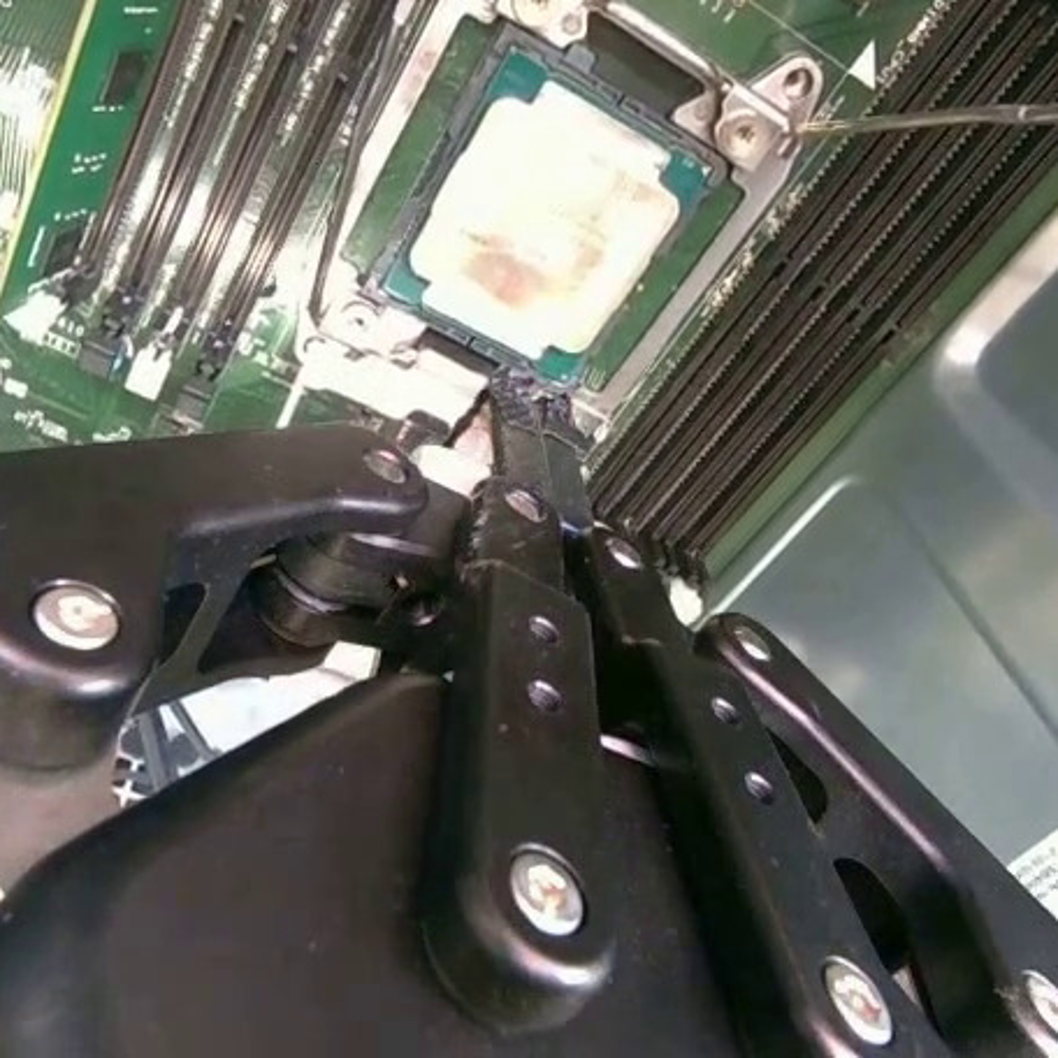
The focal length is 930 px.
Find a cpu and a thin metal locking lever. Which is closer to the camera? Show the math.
Cpu: at (537, 219), depth ≈ 17.9 cm
Thin metal locking lever: at (1015, 110), depth ≈ 12.7 cm
Depths: 12.7 < 17.9
Closer: thin metal locking lever
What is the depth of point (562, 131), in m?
0.170
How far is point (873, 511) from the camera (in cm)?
20.2
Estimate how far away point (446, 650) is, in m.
0.094
